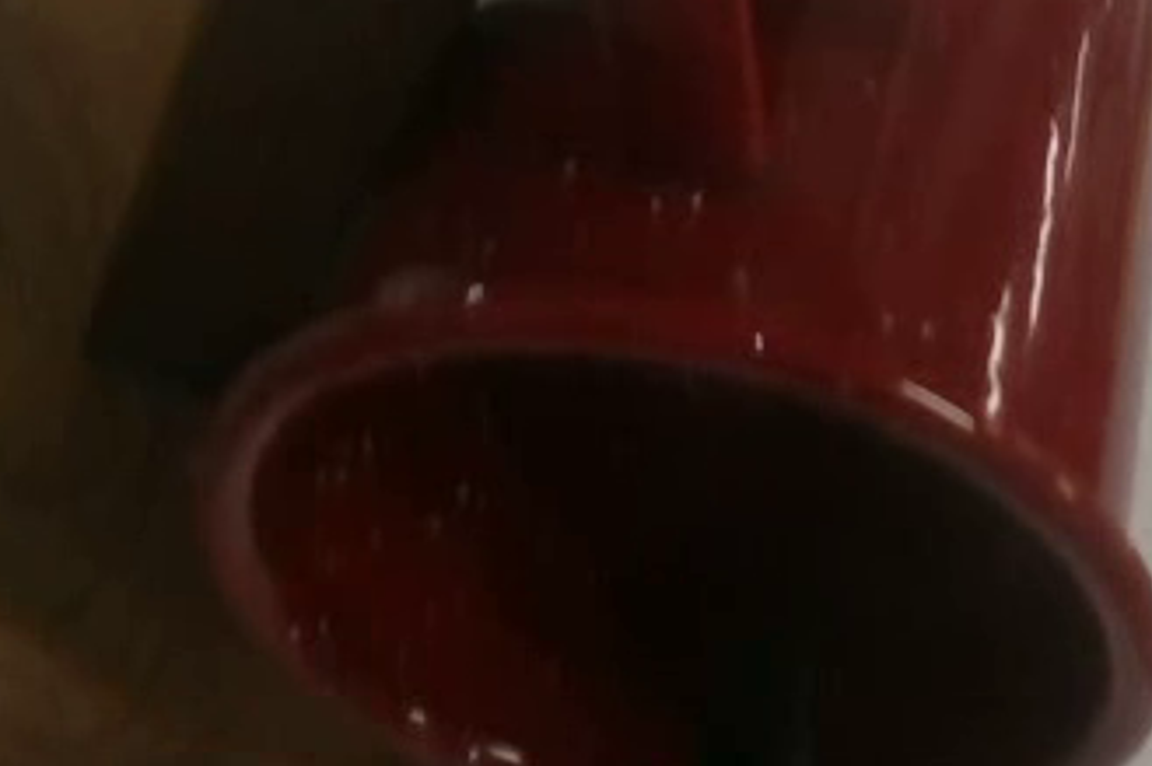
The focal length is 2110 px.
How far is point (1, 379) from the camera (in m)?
0.267
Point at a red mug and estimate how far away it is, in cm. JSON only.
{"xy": [740, 337], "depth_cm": 18.0}
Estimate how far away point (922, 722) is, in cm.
23.3
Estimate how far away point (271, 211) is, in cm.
23.3
